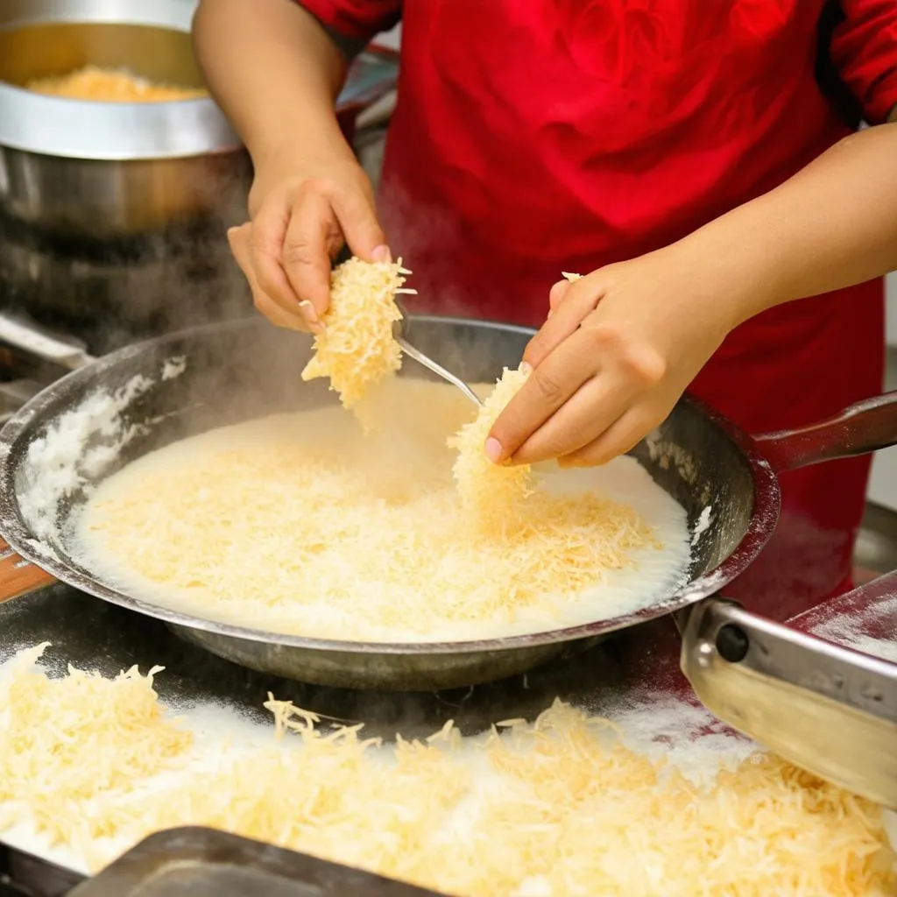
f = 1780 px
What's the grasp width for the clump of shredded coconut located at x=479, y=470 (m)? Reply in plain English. Something like 0.05 m.
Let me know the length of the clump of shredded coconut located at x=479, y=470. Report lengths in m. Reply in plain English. 0.12 m or so.
